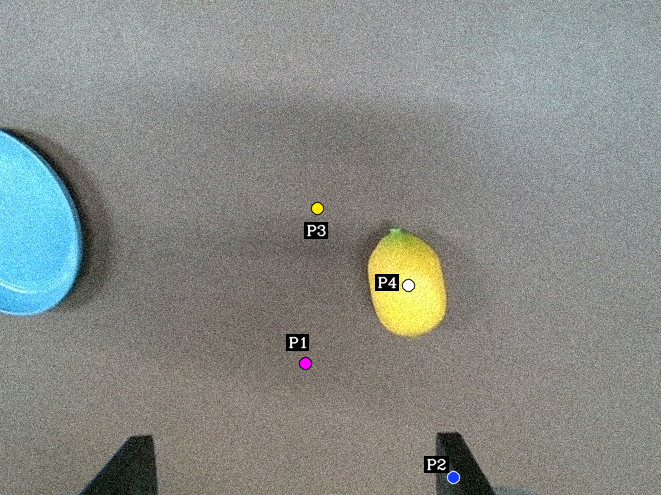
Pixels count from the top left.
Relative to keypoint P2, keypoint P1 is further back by 342 millimetres.
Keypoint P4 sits 351 millimetres from the camera.
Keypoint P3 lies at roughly 419 millimetres from the camera.
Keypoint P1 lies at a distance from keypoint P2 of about 350 millimetres.
